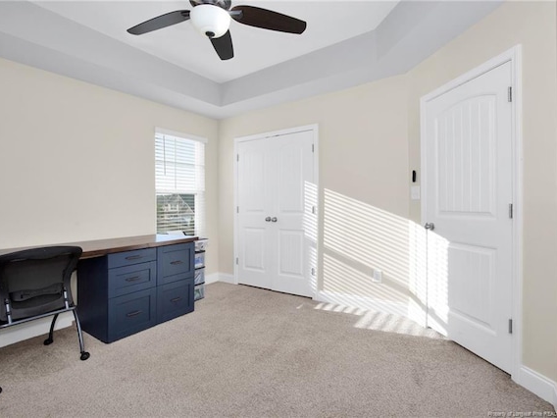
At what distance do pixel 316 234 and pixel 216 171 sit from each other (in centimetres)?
188

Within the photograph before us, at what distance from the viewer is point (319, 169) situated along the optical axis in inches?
141

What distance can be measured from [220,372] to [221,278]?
2.49m

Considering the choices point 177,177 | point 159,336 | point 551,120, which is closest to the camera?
point 551,120

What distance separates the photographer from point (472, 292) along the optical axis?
2.25m

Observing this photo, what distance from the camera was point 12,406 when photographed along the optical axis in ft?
5.66

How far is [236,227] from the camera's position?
14.2 ft

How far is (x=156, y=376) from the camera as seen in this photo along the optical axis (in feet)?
6.59

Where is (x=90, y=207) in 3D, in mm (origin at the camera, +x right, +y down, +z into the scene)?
(-1938, -16, 3082)

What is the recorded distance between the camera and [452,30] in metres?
2.23

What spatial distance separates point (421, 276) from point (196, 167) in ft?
10.4

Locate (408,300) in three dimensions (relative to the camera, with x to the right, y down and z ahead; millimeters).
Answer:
(1302, 919, 2987)

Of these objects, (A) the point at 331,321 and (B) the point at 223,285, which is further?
(B) the point at 223,285

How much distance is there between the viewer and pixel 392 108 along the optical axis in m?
3.04

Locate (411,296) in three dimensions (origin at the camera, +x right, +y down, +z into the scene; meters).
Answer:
(1.31, 0.87, 2.95)

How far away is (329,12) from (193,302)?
3.03 metres

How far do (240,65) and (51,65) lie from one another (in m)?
1.77

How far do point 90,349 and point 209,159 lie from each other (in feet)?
9.09

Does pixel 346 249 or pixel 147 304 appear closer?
pixel 147 304

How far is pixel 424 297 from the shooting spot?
109 inches

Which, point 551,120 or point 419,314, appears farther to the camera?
point 419,314

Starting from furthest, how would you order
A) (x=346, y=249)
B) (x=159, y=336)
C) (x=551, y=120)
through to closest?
(x=346, y=249), (x=159, y=336), (x=551, y=120)

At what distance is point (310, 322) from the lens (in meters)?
2.93
